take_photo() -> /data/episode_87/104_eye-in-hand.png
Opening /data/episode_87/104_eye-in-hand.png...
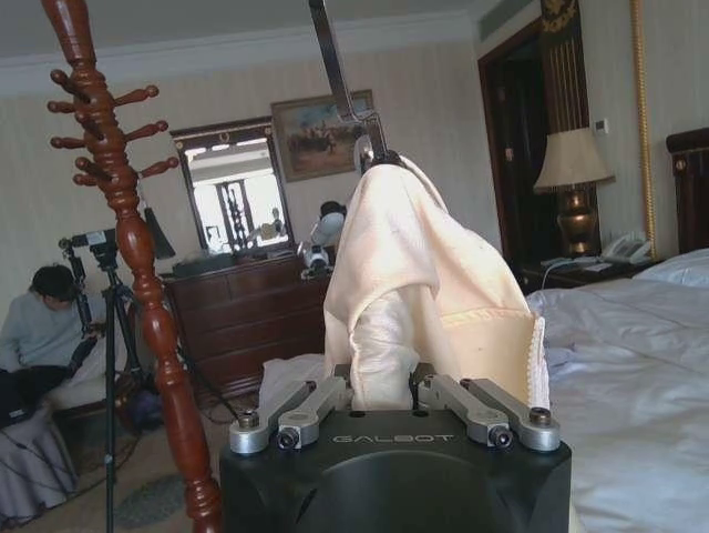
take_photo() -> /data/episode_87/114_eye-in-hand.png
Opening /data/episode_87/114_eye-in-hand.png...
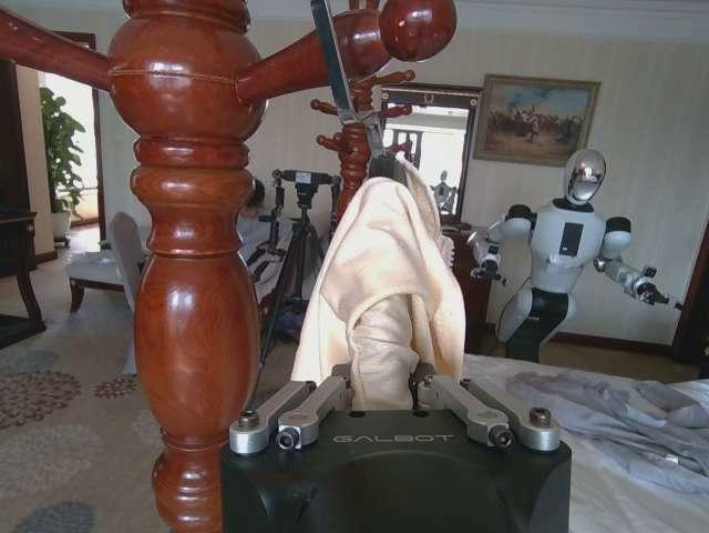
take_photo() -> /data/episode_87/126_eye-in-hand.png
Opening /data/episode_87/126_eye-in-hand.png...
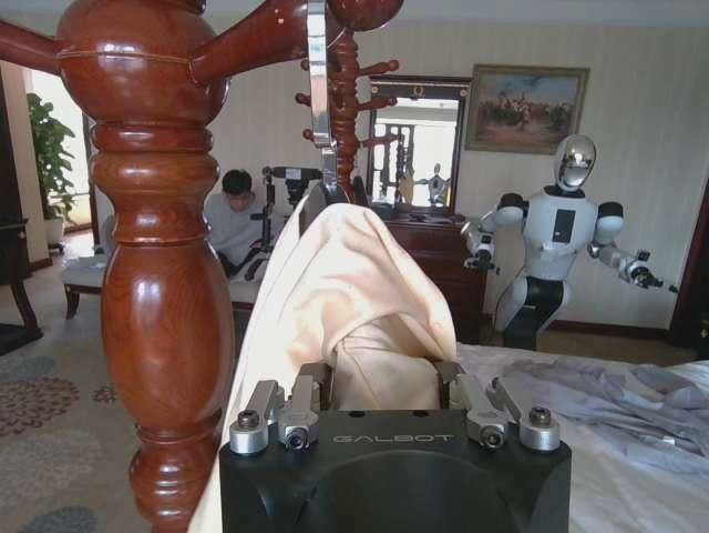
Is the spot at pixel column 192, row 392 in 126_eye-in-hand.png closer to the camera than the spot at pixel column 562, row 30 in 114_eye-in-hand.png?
yep
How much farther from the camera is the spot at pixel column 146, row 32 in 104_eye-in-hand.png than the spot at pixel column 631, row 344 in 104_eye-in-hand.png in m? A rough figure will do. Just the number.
1.6
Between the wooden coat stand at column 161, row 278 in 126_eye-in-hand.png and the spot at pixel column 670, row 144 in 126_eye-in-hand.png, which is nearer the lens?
wooden coat stand at column 161, row 278 in 126_eye-in-hand.png
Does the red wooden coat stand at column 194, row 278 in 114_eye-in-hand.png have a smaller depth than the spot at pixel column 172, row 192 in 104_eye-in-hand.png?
yep
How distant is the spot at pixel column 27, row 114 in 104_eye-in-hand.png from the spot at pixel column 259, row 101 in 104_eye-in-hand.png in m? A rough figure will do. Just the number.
1.6
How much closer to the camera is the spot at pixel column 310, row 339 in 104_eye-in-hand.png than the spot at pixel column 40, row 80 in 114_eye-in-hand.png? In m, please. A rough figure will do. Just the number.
1.3
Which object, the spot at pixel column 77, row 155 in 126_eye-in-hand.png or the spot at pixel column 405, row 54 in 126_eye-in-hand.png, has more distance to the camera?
spot at pixel column 77, row 155 in 126_eye-in-hand.png
